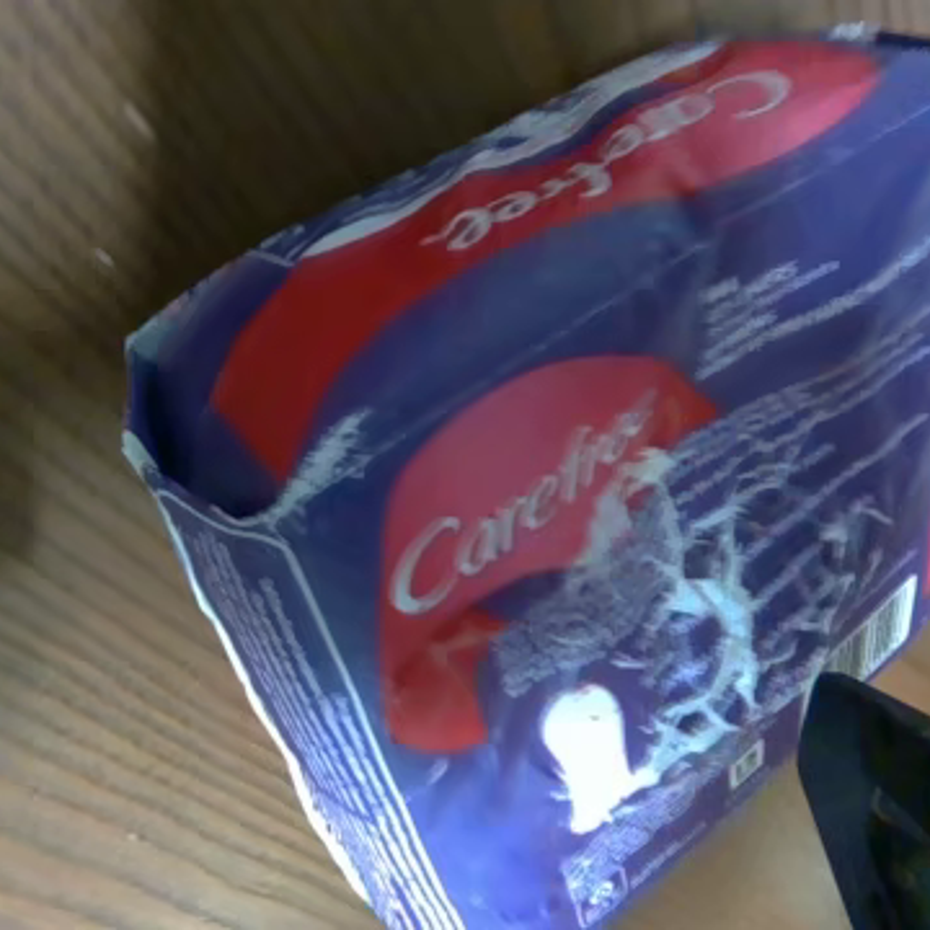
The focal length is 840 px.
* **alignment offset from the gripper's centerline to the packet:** Right by 2 centimetres / up by 4 centimetres.
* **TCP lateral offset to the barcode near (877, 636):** Right by 9 centimetres.
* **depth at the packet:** 8 centimetres.
